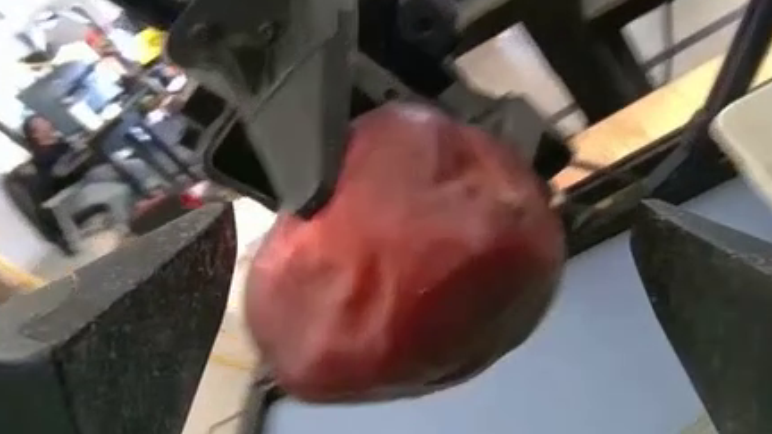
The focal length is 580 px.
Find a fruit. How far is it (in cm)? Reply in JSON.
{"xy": [408, 247], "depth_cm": 11.2}
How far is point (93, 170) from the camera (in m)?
4.165
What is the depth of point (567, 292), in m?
0.501
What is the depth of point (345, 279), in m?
0.115
